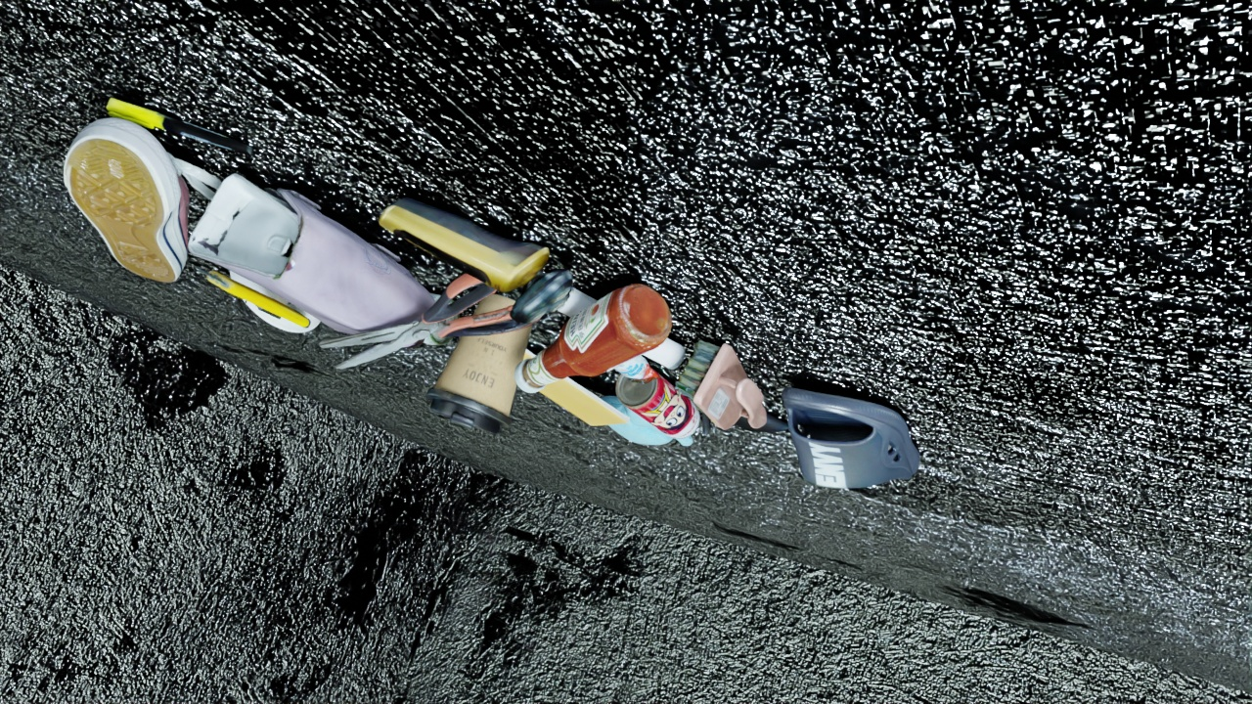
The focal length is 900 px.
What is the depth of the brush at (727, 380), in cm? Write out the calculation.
Opposite edges: (696, 345), (766, 422)
Real span across the line of sight: about 10.4 cm
Span in pixels = sqrt((766 - 696)^2 + (422 - 345)^2) = 104 px
Distance from the camera = focal length * real span / span in pixels = 900 * 10.4 / 104 = 90.0 cm
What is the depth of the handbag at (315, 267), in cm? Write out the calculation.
Opposite edges: (207, 205), (417, 319)
Real span across the line of sight: about 23.1 cm
Span in pixels = sqrt((417 - 207)^2 + (319 - 205)^2) = 239 px
Distance from the camera = focal length * real span / span in pixels = 900 * 23.1 / 239 = 87.0 cm
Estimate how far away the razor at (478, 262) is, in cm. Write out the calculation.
Opposite edges: (423, 316), (548, 258)
Real span across the line of sight: about 11.5 cm
Span in pixels = sqrt((548 - 423)^2 + (316 - 258)^2) = 138 px
Distance from the camera = focal length * real span / span in pixels = 900 * 11.5 / 138 = 75.0 cm
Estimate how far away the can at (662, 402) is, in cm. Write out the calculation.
Opposite edges: (621, 375), (697, 428)
Real span across the line of sight: about 11.1 cm
Span in pixels = sqrt((697 - 621)^2 + (428 - 375)^2) = 93 px
Distance from the camera = focal length * real span / span in pixels = 900 * 11.1 / 93 = 107.4 cm
